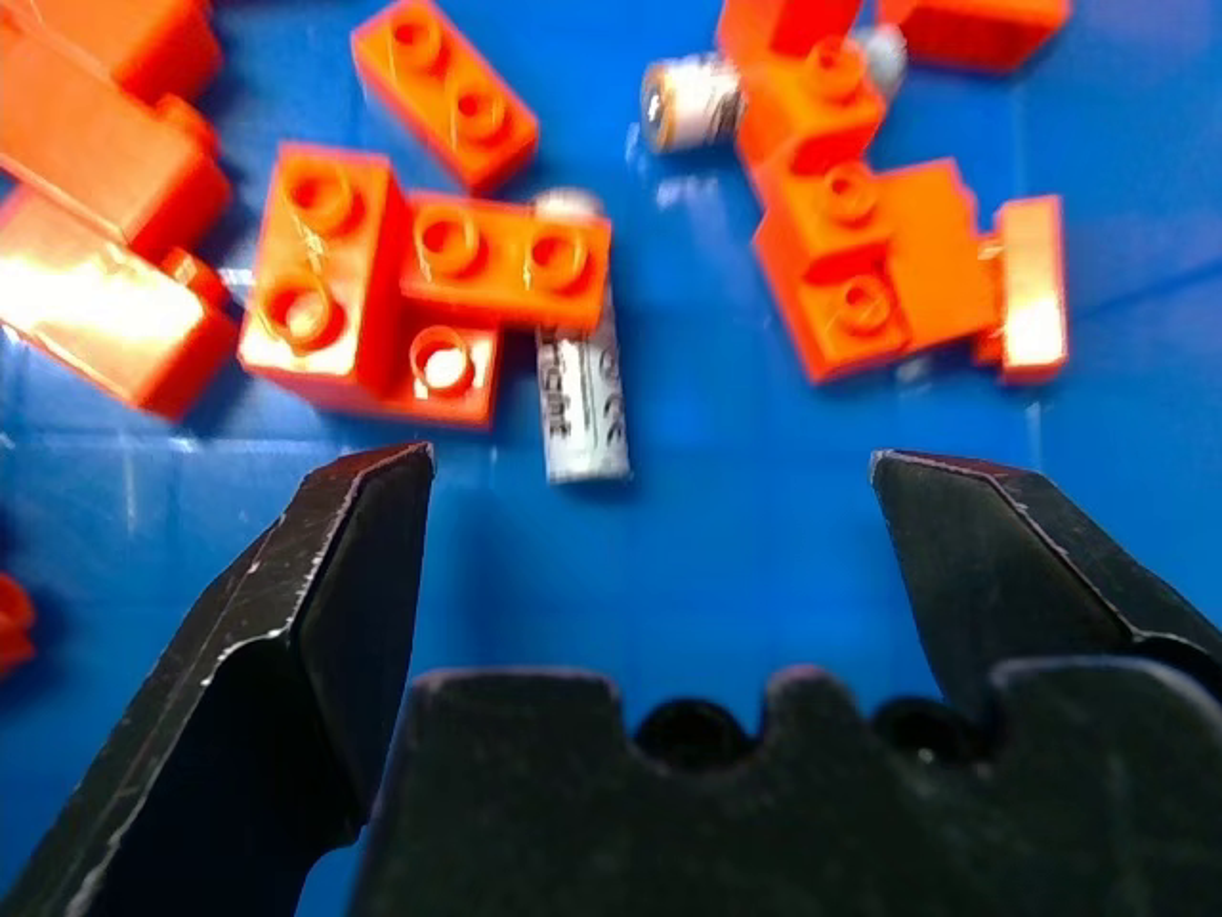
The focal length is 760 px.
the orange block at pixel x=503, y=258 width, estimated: 17 millimeters.
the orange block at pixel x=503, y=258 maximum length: 27 millimeters.
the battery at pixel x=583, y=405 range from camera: 114 millimeters.
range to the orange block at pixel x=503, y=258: 109 millimeters.
